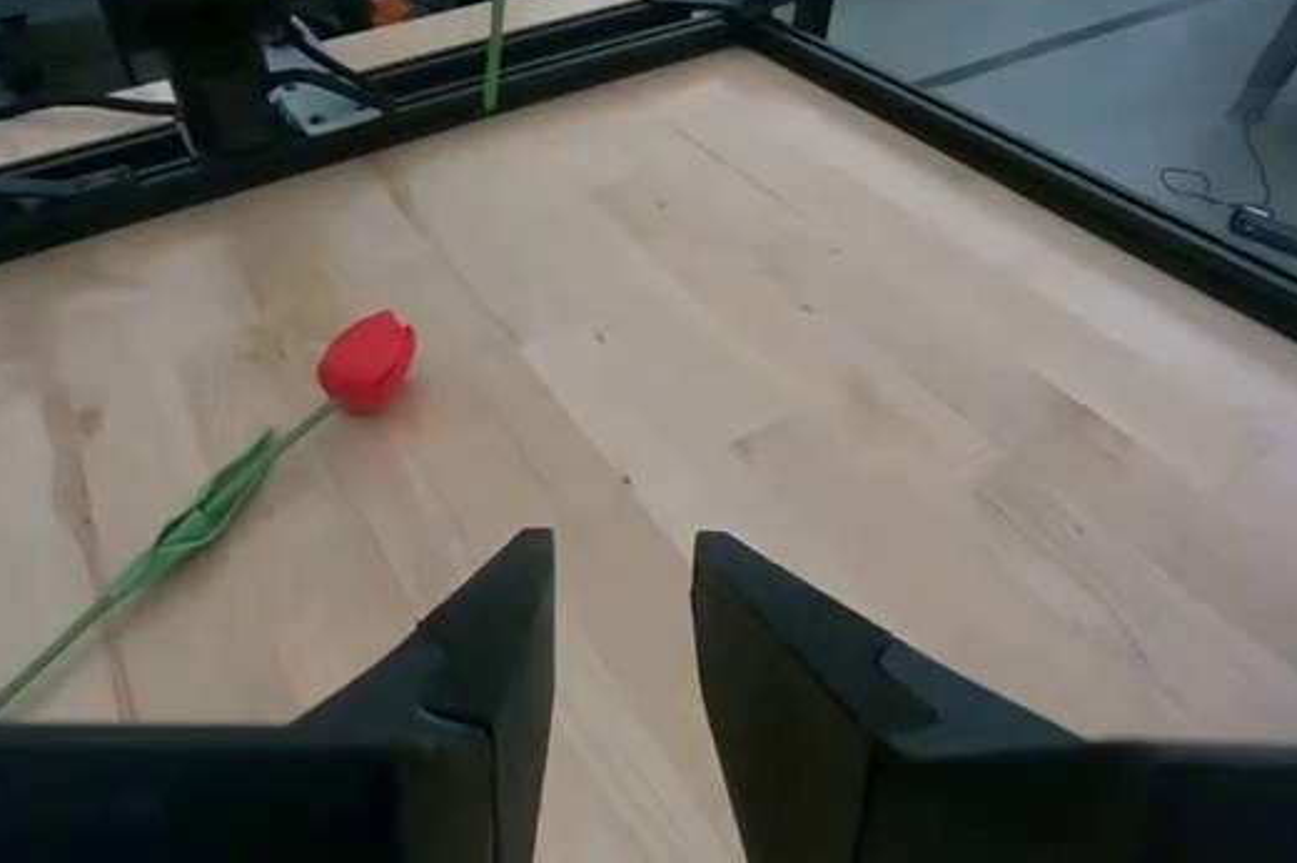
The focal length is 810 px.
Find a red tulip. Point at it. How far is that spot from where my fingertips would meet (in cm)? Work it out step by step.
Where the fingertips would meet: pixel (629, 557), depth ≈ 10.9 cm
Red tulip: pixel (367, 360), depth ≈ 33.4 cm
Forward = object depth - fingertip depth = 33.4 - 10.9 = 22.5 cm
Right of the fingertips ≈ -8.7 cm
Down from the fingertips ≈ -4.3 cm
Total distance = √(forward² + right² + down²) = √(22.5² + (-8.7)² + (-4.3)²) = 24.5 cm
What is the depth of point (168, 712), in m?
0.259
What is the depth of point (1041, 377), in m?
0.349
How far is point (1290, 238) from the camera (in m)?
1.801
